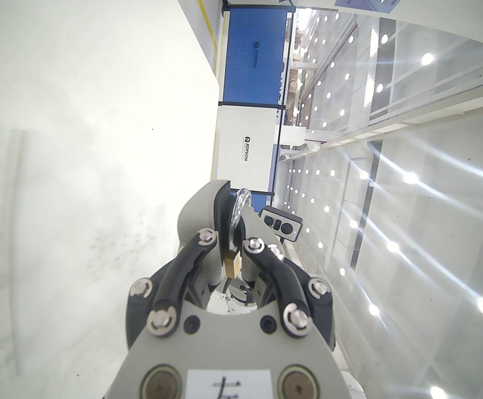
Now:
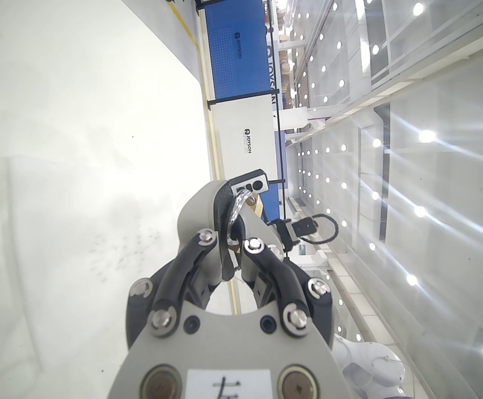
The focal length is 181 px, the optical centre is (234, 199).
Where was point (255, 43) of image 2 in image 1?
[271, 56]
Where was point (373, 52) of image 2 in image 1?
[377, 90]
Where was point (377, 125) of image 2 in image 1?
[367, 158]
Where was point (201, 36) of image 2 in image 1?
[221, 37]
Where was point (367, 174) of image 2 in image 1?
[349, 202]
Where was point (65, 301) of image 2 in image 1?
[56, 300]
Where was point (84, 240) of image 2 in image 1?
[86, 234]
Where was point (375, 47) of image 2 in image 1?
[380, 86]
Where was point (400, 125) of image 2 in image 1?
[387, 163]
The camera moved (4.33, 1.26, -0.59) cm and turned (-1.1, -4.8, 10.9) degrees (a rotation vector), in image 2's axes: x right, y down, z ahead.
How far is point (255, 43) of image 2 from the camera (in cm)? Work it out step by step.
Match in image 1: (271, 56)
Lens distortion: too large to triangulate
Depth by eye ≈ 240.4 cm
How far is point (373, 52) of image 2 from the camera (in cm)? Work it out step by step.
Match in image 1: (377, 90)
Lens distortion: too large to triangulate
Depth by eye ≈ 350.3 cm
